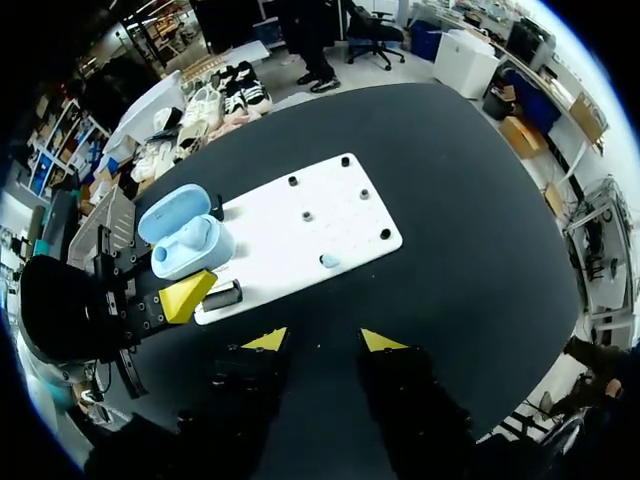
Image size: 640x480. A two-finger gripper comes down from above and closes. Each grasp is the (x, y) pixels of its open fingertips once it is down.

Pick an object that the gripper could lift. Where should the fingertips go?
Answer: [[315, 267], [346, 259]]

